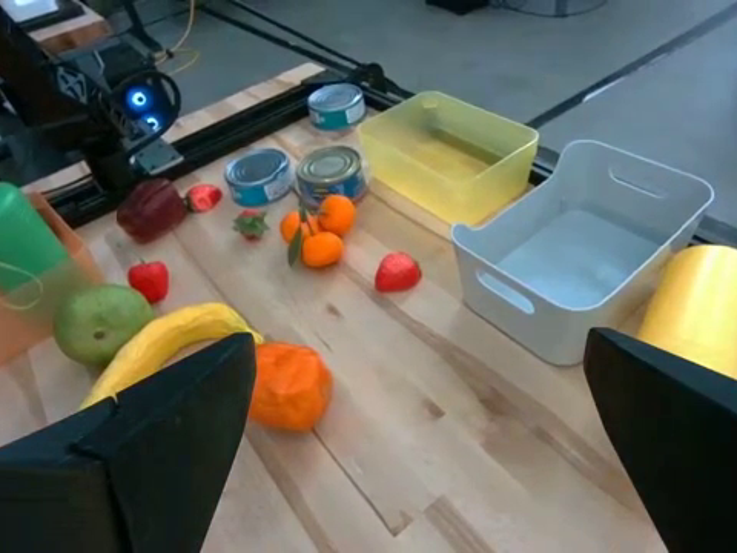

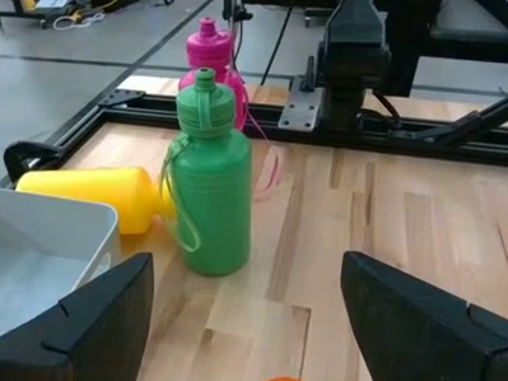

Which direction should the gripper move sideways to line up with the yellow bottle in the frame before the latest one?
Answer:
Right
